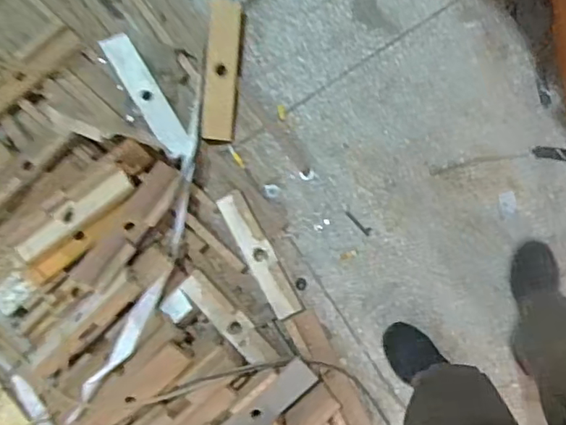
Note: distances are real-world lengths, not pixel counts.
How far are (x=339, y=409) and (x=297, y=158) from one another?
0.569m

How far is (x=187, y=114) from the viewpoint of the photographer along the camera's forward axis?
1.249 meters

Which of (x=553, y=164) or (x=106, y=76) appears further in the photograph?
(x=106, y=76)

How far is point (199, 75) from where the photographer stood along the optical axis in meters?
1.245

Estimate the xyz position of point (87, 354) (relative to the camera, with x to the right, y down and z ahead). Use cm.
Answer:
(-41.8, 30.7, 123.6)

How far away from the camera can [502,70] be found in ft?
3.777

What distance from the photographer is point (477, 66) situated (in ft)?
3.809

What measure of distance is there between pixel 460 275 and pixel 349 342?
11.52 inches

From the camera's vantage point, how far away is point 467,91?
3.945 ft

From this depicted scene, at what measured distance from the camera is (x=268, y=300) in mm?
1233

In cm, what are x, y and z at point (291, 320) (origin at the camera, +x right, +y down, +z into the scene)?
(2.0, 24.0, 122.4)

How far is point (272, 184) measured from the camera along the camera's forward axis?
49.05 inches

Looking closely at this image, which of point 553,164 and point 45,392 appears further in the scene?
point 45,392

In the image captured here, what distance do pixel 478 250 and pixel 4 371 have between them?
1087mm

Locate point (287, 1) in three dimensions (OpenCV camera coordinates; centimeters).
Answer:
(1.2, -47.5, 124.3)

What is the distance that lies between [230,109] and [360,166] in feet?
1.036

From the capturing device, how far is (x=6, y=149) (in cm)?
126.6

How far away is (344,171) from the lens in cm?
122.2

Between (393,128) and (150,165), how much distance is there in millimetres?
534

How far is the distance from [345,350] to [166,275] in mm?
431
